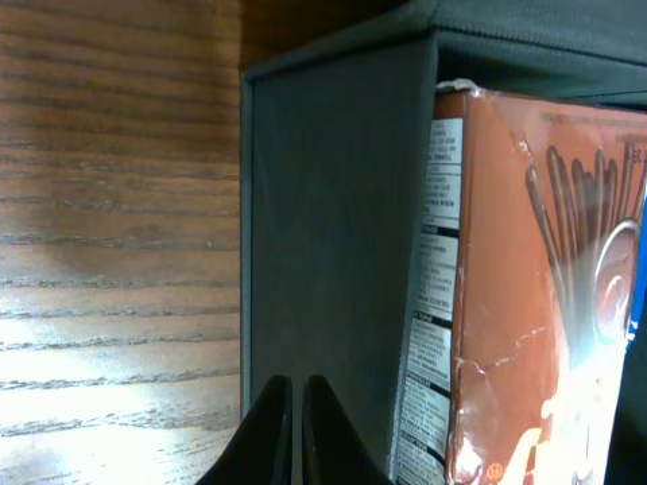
To line the gripper up with the brown box at pixel (538, 160), it needs to move 46mm to the right.
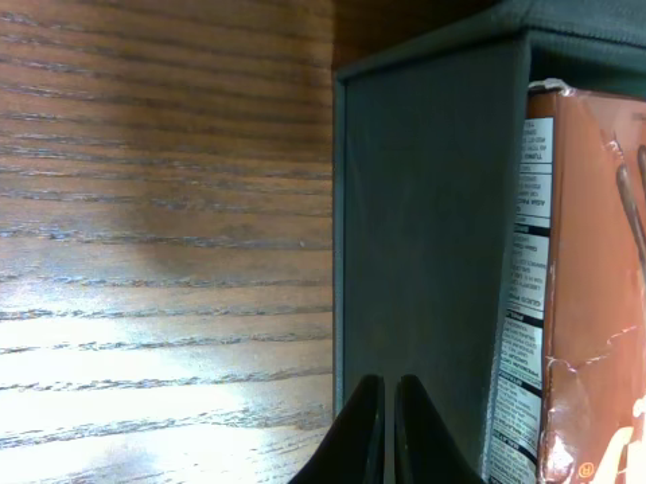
To line the gripper up with the brown box at pixel (630, 162), it needs to move 46mm to the right.
